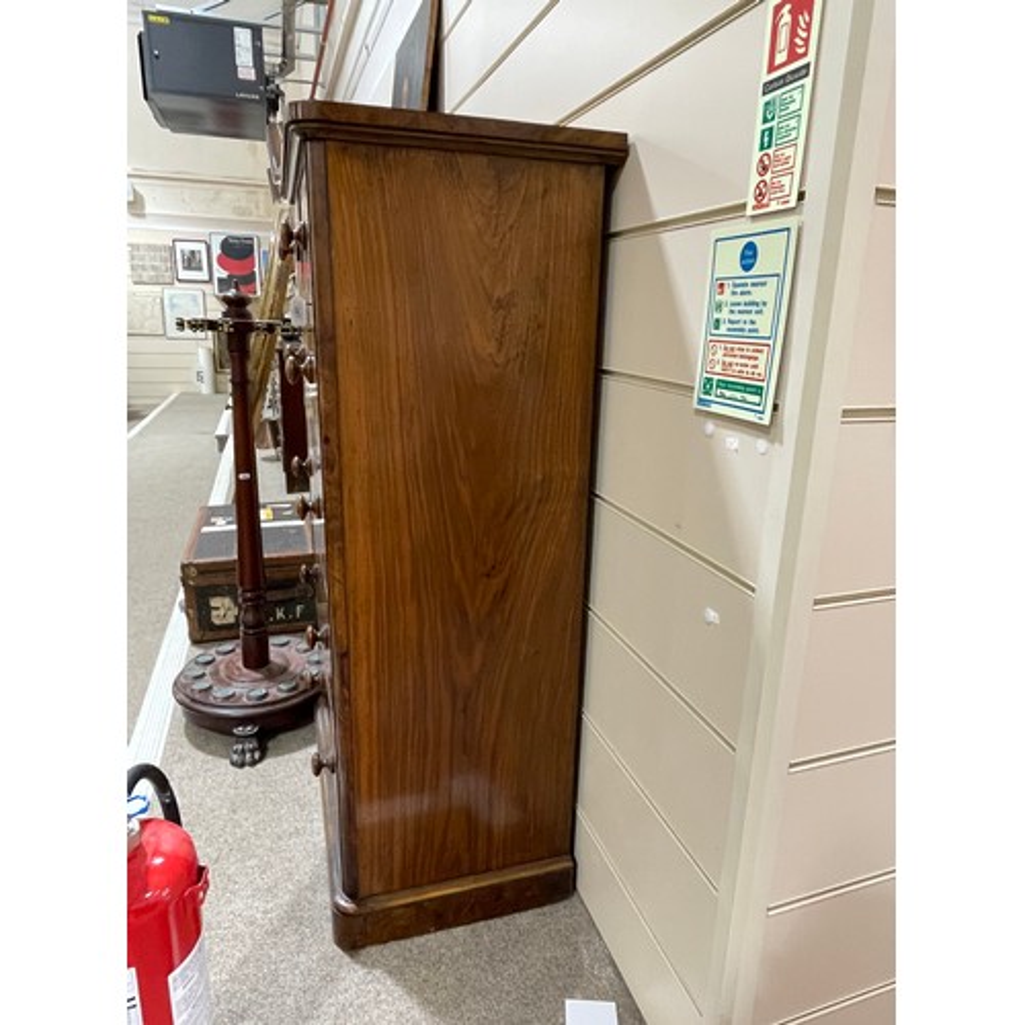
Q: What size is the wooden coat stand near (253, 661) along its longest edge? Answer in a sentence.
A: The length of the wooden coat stand near (253, 661) is about 1.08 m.
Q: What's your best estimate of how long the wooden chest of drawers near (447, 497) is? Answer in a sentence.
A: At full length, the wooden chest of drawers near (447, 497) measures close to 1.26 m.
